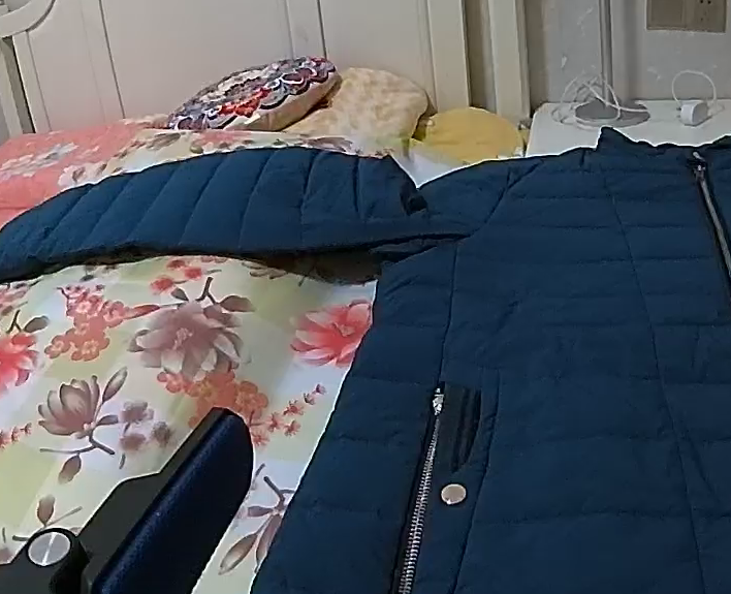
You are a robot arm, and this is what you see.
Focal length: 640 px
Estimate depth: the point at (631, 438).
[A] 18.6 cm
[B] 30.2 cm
[B]

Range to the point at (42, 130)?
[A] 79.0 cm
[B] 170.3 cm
[B]

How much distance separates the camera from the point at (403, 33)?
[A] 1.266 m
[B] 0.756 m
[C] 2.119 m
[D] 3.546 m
[A]

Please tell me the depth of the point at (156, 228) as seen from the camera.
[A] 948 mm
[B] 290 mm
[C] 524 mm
[C]

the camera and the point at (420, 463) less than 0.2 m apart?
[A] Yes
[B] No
[B]

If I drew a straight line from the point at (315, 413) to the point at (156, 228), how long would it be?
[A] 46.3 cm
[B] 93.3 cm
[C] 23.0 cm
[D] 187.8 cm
[C]

